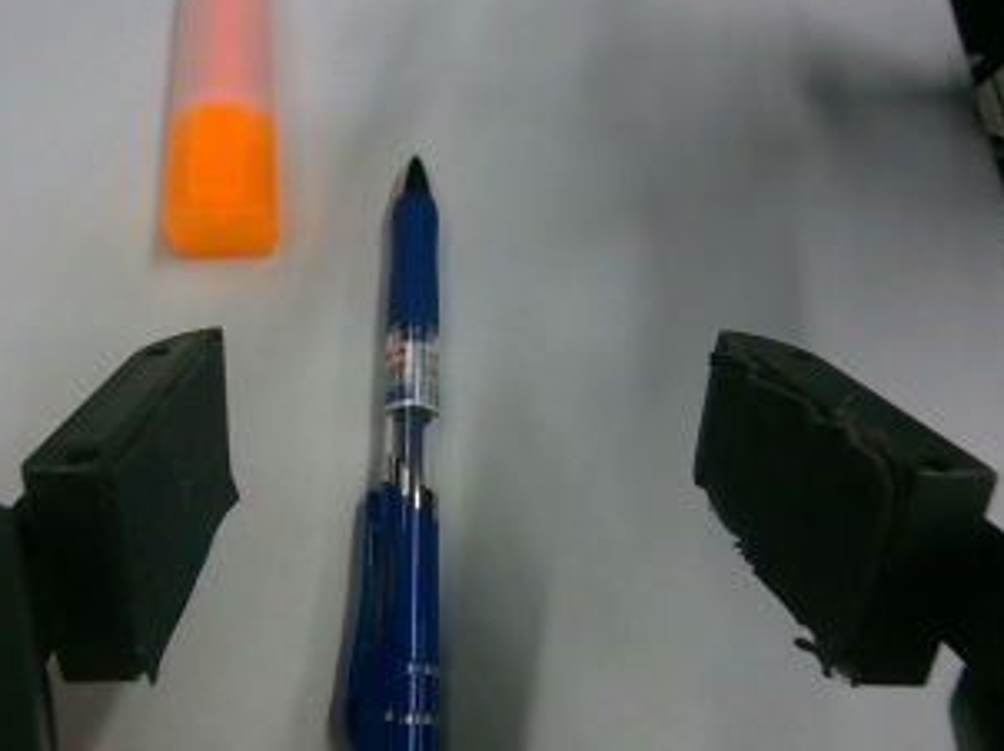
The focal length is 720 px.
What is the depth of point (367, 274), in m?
0.176
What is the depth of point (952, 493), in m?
0.065
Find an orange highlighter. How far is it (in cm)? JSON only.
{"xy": [221, 167], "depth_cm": 16.9}
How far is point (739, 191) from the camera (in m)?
0.200
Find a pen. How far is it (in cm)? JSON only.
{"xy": [390, 699], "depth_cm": 11.9}
